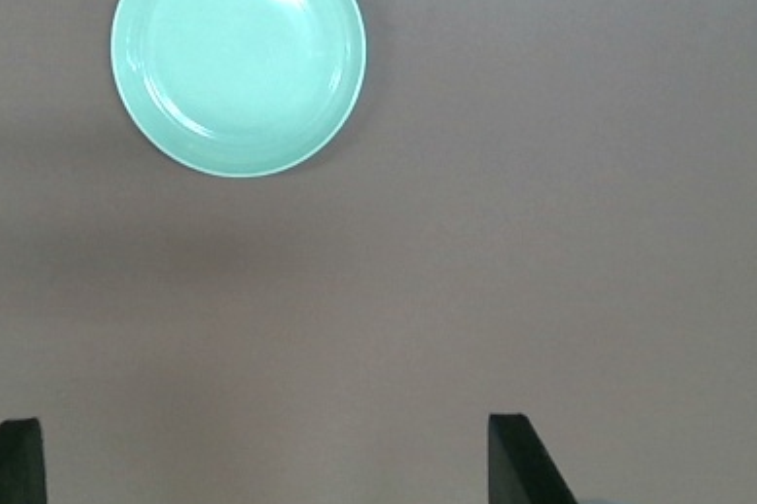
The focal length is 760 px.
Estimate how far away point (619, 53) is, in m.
0.605
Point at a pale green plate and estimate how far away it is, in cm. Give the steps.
Pixel: (240, 51)
Endpoints: (111, 49), (366, 49)
Size in the image = 366 - 111 = 255 px
Physical size ≈ 19.8 cm
Distance = focal length · physical size / size in the image = 760 · 19.8 / 255 = 59.0 cm
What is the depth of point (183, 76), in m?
0.608
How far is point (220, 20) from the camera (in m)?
0.600
